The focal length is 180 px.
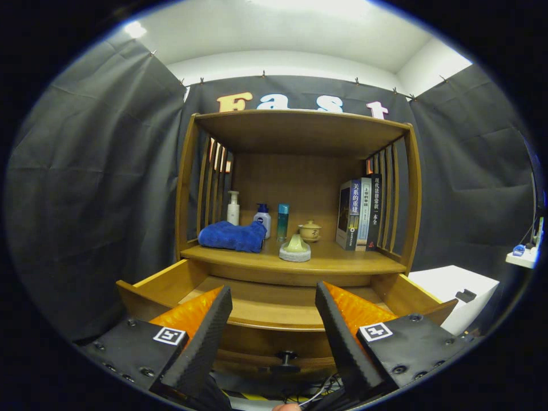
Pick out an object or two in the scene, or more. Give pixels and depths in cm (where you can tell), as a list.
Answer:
- white box (454, 291)
- blue-capped bottle (262, 220)
- folded blue towel (234, 236): 46.4 cm
- white pump bottle (233, 208): 68.2 cm
- dark knob (286, 358)
- small lidded clay pot (310, 231): 62.6 cm

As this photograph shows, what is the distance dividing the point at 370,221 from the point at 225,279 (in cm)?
47.8

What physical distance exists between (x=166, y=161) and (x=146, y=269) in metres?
0.850

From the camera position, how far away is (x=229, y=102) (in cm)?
122.1

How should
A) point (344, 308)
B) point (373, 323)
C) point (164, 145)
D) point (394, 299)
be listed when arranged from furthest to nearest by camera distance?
point (164, 145), point (394, 299), point (344, 308), point (373, 323)

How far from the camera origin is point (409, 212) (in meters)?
0.336

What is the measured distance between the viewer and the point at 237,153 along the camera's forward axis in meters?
0.761

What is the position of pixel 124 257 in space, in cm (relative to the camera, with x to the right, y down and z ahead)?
(-86.2, 34.3, 74.7)

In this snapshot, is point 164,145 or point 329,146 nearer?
point 329,146

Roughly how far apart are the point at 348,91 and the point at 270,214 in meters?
1.301

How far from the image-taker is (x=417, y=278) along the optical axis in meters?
0.484

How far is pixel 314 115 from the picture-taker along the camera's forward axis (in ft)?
1.206

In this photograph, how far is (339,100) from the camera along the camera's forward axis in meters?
1.109

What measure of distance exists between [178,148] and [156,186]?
0.401 metres

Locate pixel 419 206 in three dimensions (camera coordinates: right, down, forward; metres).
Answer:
(0.316, 0.001, 0.305)

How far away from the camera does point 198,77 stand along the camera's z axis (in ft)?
4.138

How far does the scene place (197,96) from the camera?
48.09 inches

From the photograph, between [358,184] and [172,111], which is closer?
[358,184]
